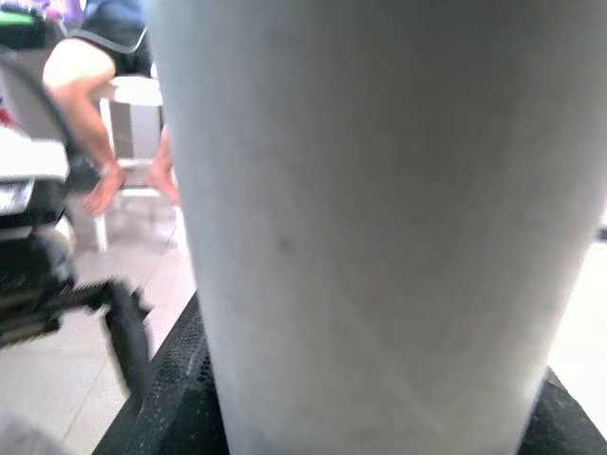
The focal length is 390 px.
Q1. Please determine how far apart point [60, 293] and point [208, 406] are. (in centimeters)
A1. Best guess: 14.9 cm.

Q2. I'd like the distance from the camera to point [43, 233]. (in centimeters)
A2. It's 15.3 cm away.

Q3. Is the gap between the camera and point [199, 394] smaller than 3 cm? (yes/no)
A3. No

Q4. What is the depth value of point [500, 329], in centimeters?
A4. About 5.4 cm from the camera.

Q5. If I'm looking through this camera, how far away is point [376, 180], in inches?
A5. Around 1.8 in.

